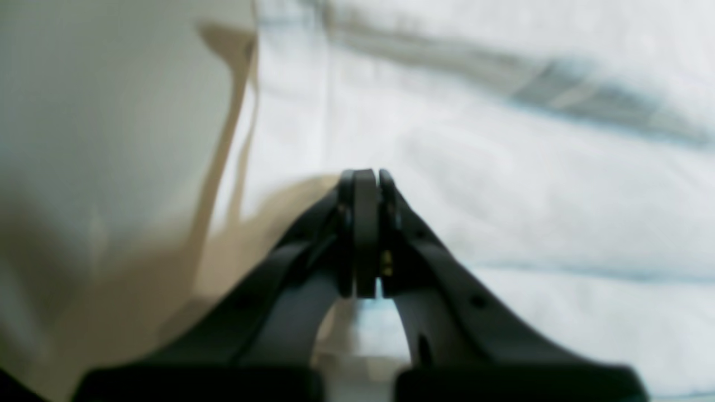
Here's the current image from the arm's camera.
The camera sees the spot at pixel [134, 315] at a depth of 13.5 centimetres.
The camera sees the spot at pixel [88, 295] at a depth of 14.0 centimetres.
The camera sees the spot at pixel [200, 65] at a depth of 15.3 centimetres.
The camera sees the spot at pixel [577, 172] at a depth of 13.7 centimetres.
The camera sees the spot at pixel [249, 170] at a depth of 14.2 centimetres.
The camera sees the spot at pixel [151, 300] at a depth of 13.5 centimetres.
